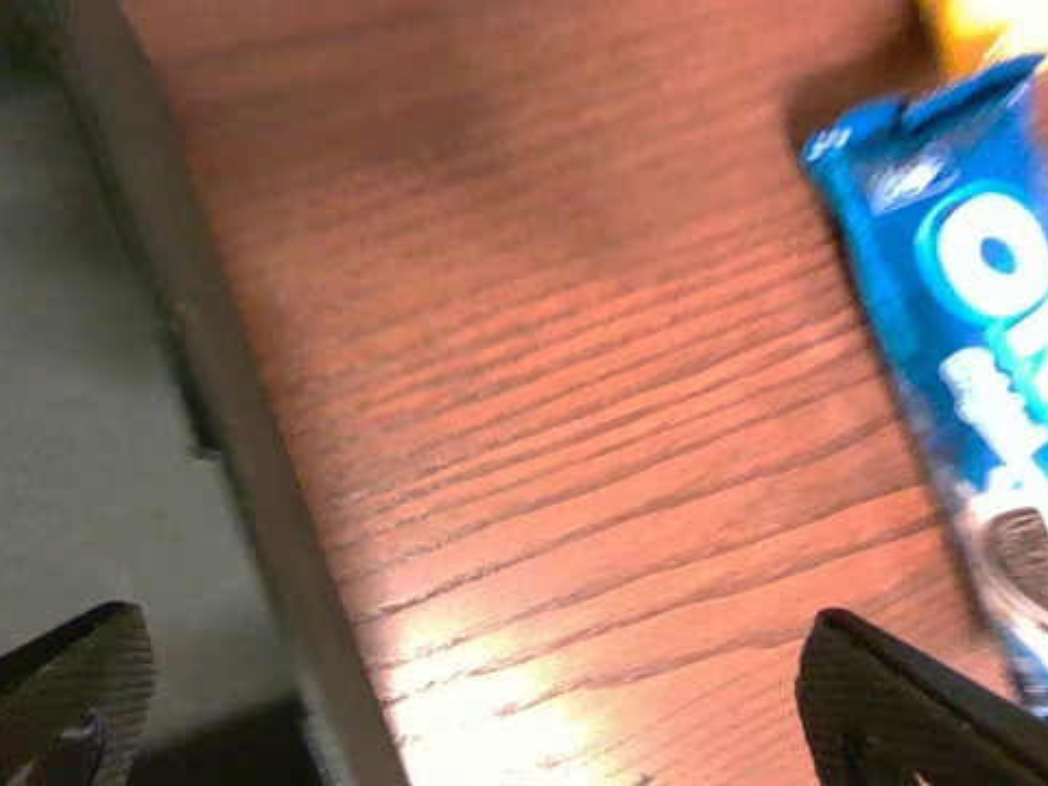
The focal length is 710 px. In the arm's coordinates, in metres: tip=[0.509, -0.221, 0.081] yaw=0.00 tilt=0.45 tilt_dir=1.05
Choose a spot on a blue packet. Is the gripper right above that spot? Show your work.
Blue packet: pixel (929, 167)
Spot straight below the gripper: (386, 505)
Error right in the image ≈ 0.127 m
Error up in the image ≈ 0.084 m
Image right, in the arm's axes = (cos(yaw), sin(yaw)) = (cos(0.00), sin(0.00)) = (1.000, 0.000)
Image up, in the arm's axes = (-sin(yaw), cos(yaw)) = (0.000, 1.000)
Move = error right × image right + error up × image up = 0.127 × (1.000, 0.000) + 0.084 × (0.000, 1.000) = (0.127, 0.084) m
New position = tip + move = (0.509, -0.221) + (0.127, 0.084) = (0.636, -0.137) m
Length of the move = √(0.127² + 0.084²) = 0.152 m
Lined up (within 0.02 m)? 0.152 ≥ 0.02, so no
